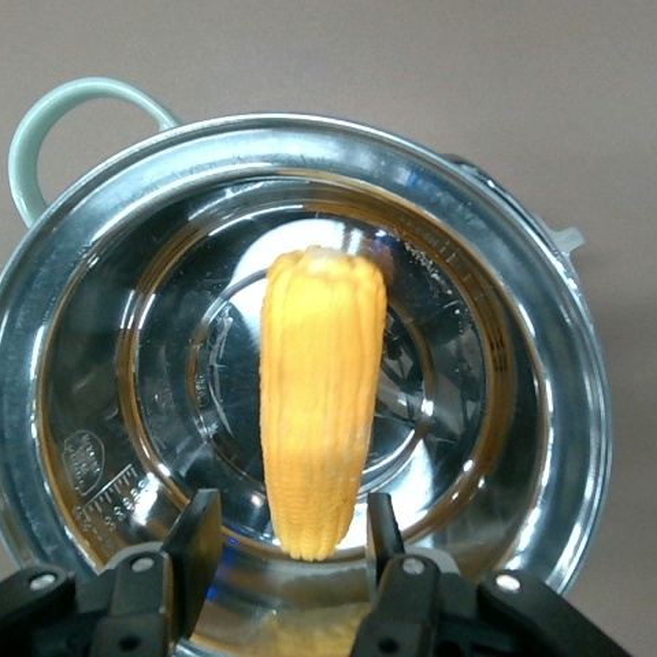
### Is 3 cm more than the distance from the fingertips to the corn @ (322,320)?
Nope

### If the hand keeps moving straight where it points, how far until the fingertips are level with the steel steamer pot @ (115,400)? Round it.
10 cm

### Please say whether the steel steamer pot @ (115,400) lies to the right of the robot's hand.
Nope

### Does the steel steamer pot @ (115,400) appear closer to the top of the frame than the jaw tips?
Yep

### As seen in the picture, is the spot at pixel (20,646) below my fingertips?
Yep

